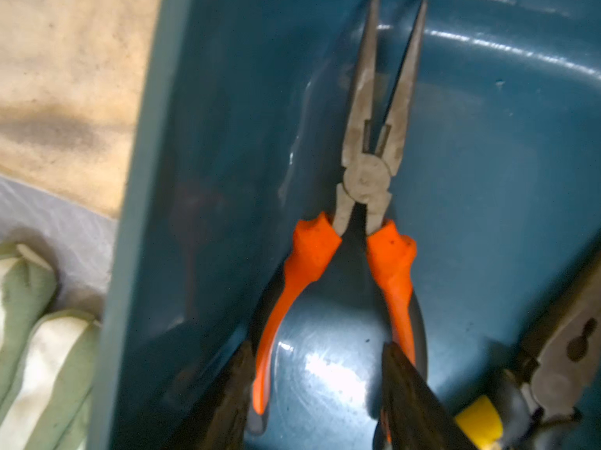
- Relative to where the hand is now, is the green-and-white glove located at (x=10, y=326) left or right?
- Left.
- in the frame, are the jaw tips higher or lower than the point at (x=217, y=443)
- Higher.
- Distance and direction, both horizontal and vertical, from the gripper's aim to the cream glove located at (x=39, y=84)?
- 0.117 meters left, then 0.082 meters up.
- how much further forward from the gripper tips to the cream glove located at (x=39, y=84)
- 0.059 meters.
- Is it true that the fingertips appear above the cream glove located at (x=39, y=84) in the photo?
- No.
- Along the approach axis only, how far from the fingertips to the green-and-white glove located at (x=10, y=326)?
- 0.018 meters.
